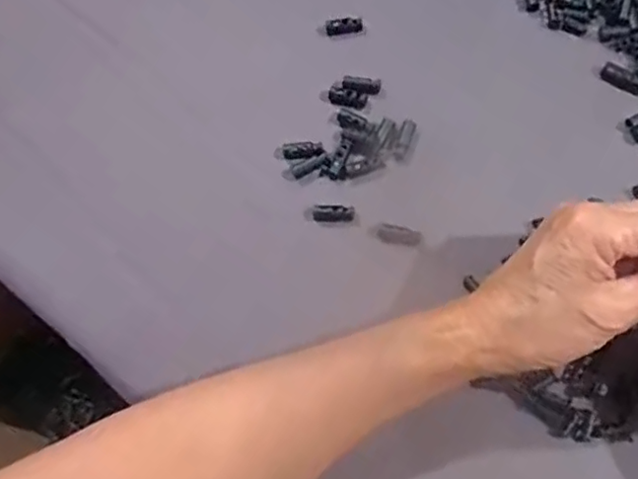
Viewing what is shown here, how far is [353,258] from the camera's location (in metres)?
0.627

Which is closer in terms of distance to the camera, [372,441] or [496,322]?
[496,322]

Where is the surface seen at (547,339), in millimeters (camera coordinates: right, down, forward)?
(103, 45, 265)

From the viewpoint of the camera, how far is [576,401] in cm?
31.3

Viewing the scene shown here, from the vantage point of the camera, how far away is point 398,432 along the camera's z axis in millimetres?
332

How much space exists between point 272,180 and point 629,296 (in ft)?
1.160

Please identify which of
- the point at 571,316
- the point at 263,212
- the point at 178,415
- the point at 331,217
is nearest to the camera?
the point at 571,316

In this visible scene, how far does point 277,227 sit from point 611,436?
0.351 m

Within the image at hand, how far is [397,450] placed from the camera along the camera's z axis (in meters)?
0.330

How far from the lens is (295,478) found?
0.300m

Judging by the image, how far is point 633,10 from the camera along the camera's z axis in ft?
1.258

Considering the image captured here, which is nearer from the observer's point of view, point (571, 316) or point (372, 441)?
point (571, 316)

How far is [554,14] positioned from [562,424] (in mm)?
266

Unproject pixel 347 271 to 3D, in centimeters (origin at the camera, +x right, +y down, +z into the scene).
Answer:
(3.0, 3.3, 62.7)

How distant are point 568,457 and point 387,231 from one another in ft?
0.531

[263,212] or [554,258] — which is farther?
[263,212]

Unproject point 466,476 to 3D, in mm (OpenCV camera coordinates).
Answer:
(80, 128, 322)

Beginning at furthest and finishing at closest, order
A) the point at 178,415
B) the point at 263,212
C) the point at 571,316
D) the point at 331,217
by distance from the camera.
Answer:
the point at 263,212, the point at 331,217, the point at 178,415, the point at 571,316

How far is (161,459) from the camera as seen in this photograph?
11.52 inches

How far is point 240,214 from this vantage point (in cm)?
54.6

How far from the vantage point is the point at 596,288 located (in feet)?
0.860

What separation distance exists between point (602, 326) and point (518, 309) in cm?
3.9

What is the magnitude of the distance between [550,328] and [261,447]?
146 millimetres
